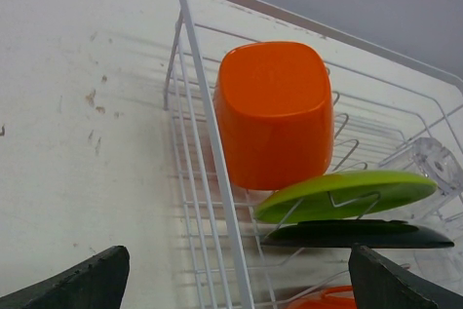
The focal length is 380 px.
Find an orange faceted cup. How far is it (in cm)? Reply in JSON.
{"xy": [274, 111], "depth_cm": 27.9}
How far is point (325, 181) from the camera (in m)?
0.278
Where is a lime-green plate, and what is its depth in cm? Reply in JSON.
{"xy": [324, 196], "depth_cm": 28.2}
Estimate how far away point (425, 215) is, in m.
0.376
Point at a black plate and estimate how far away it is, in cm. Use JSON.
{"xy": [330, 233], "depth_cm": 27.2}
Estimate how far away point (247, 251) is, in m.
0.348
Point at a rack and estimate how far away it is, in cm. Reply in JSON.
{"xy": [393, 99], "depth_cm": 63.9}
